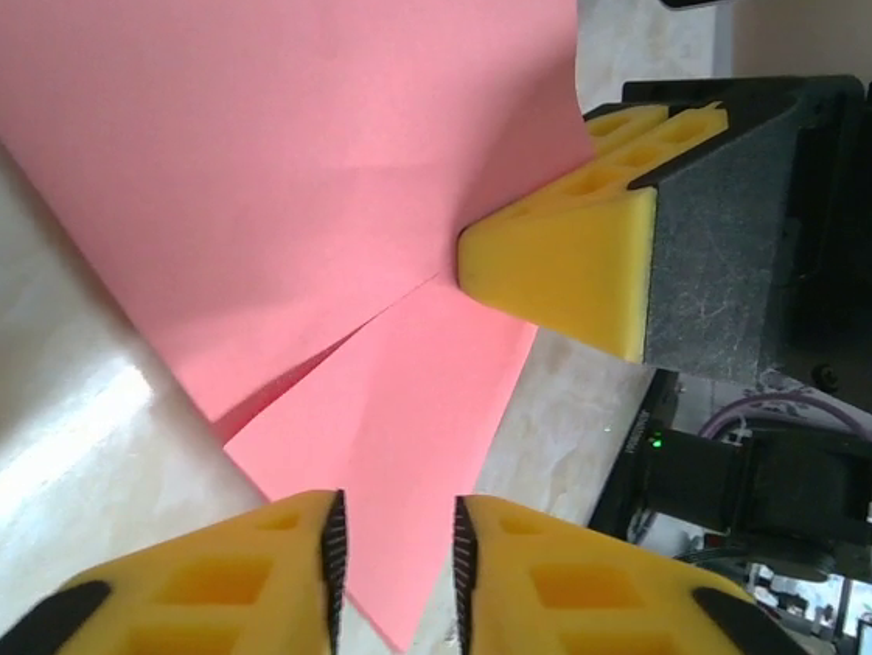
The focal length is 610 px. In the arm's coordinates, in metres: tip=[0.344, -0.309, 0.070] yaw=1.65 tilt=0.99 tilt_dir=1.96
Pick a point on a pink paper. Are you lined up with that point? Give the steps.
Pink paper: pixel (263, 119)
Spot straight below the gripper: (181, 437)
Offset right in the image ≈ 0.012 m
Offset up in the image ≈ 0.062 m
Image right, in the arm's axes = (cos(yaw), sin(yaw)) = (cos(1.65), sin(1.65)) = (-0.079, 0.997)
Image up, in the arm's axes = (-sin(yaw), cos(yaw)) = (-0.997, -0.079)
Move = offset right × image right + offset up × image up = 0.012 × (-0.079, 0.997) + 0.062 × (-0.997, -0.079) = (-0.063, 0.007) m
Goal = tip + move = (0.344, -0.309) + (-0.063, 0.007) = (0.281, -0.302) m
Distance to move = √((-0.063)² + 0.007²) = 0.063 m
Lined up (within 0.02 m)? 0.063 ≥ 0.02, so no
